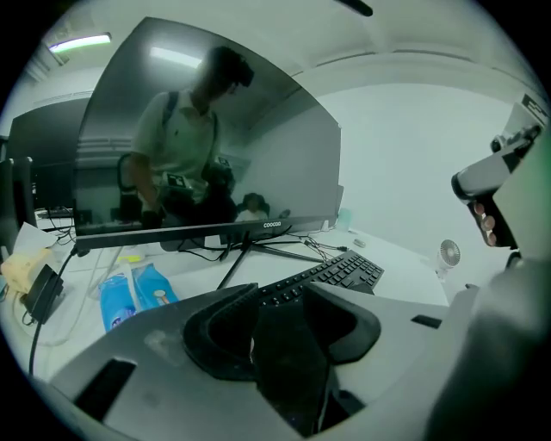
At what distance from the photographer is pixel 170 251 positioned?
246 millimetres

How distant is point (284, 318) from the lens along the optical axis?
0.147m

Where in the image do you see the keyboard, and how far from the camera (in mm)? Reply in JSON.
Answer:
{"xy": [340, 270], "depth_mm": 280}

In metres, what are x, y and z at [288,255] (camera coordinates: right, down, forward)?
(0.032, 0.096, 0.342)

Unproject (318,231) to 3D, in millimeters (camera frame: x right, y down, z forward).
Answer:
(212, 59, 640)

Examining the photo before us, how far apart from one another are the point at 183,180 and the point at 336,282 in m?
0.311

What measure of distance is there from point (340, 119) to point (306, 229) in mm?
912

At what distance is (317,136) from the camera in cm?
31.0

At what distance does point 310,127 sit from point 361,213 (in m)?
0.701

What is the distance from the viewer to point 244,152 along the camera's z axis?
0.188m

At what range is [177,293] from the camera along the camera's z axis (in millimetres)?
168

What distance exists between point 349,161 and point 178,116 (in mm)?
971

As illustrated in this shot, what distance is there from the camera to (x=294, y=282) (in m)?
0.220

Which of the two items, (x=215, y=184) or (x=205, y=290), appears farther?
(x=205, y=290)

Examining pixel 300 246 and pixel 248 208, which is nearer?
pixel 248 208

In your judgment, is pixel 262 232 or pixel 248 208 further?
pixel 262 232

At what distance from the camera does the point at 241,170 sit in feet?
0.629

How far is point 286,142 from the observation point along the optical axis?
242mm
